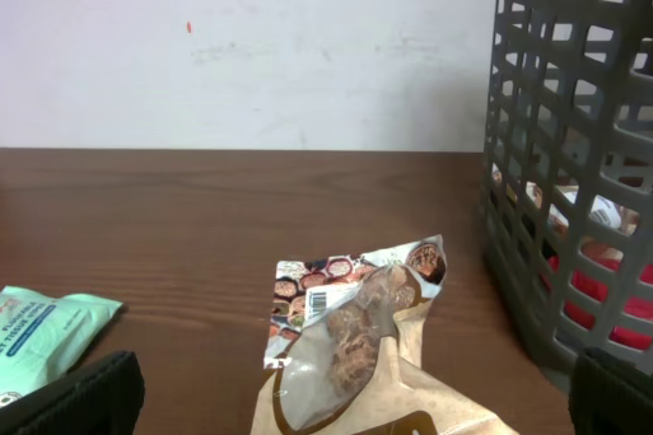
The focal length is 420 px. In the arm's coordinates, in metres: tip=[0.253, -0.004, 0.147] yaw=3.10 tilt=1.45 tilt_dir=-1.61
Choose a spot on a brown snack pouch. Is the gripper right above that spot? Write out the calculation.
Brown snack pouch: pixel (359, 342)
Where the gripper would land: below the picture
Offset right in the picture ~ 0.015 m
Offset up in the picture ~ 0.116 m
Picture right, in the arm's axes = (cos(yaw), sin(yaw)) = (cos(3.10), sin(3.10)) = (-0.999, 0.042)
Picture up, in the arm's axes = (-sin(yaw), cos(yaw)) = (-0.042, -0.999)
Move = offset right * picture right + offset up * picture up = 0.015 * (-0.999, 0.042) + 0.116 * (-0.042, -0.999) = (-0.020, -0.115) m
Target = tip + move = (0.253, -0.004) + (-0.020, -0.115) = (0.233, -0.119) m
Length of the move = sqrt((-0.020)**2 + (-0.115)**2) = 0.117 m
Lined up (within 0.02 m)? 0.117 >= 0.02, so no
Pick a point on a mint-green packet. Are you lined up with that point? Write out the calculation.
Mint-green packet: pixel (15, 337)
Where the gripper would land: below the picture
Offset right in the picture ~ -0.206 m
Offset up in the picture ~ 0.120 m
Picture right, in the arm's axes = (cos(yaw), sin(yaw)) = (cos(3.10), sin(3.10)) = (-0.999, 0.042)
Picture up, in the arm's axes = (-sin(yaw), cos(yaw)) = (-0.042, -0.999)
Move = offset right * picture right + offset up * picture up = -0.206 * (-0.999, 0.042) + 0.120 * (-0.042, -0.999) = (0.201, -0.129) m
Target = tip + move = (0.253, -0.004) + (0.201, -0.129) = (0.454, -0.133) m
Length of the move = sqrt(0.201**2 + (-0.129)**2) = 0.239 m
Lined up (within 0.02 m)? 0.239 >= 0.02, so no
